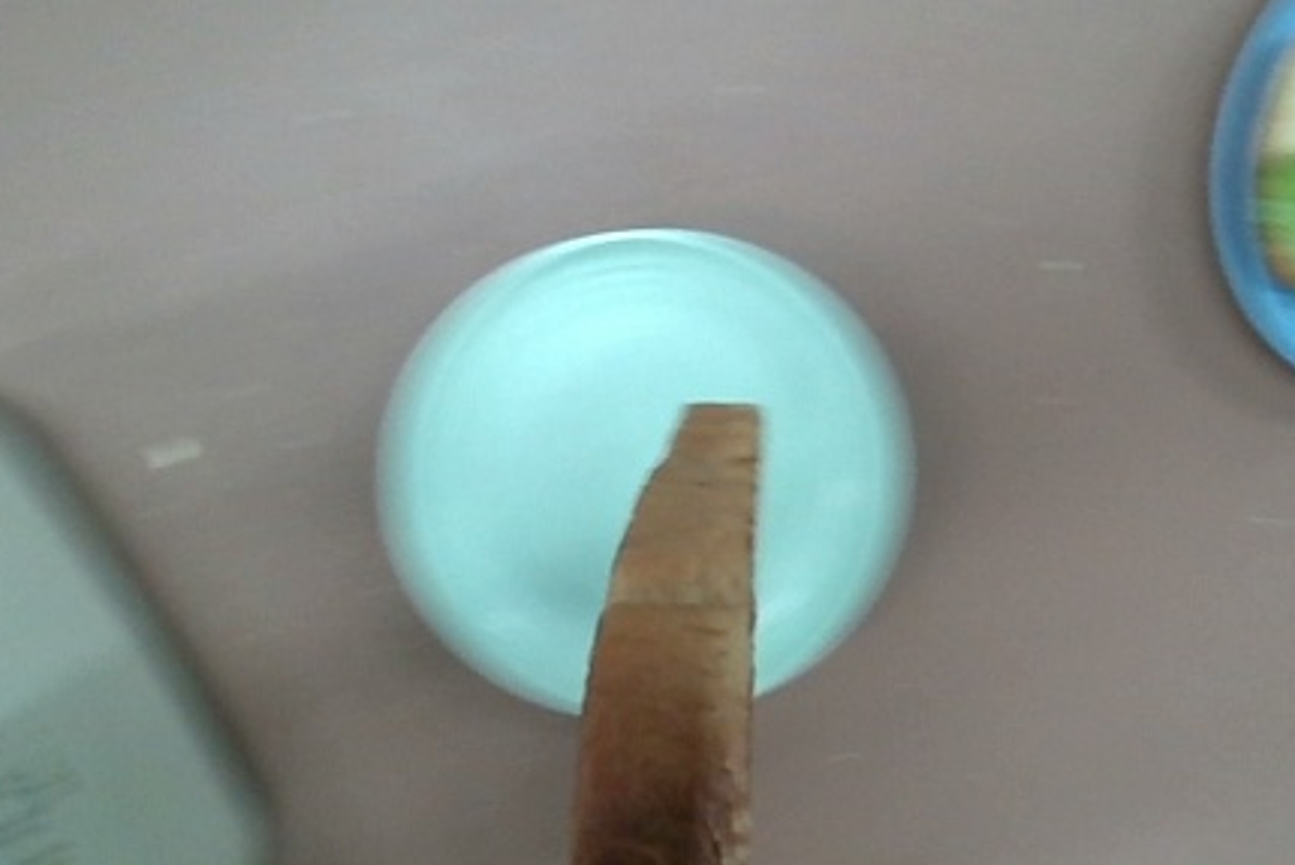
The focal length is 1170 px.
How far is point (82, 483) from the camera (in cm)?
42.9
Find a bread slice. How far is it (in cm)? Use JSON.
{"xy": [661, 815], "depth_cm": 11.1}
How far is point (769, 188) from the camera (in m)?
0.46
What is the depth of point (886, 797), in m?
0.55
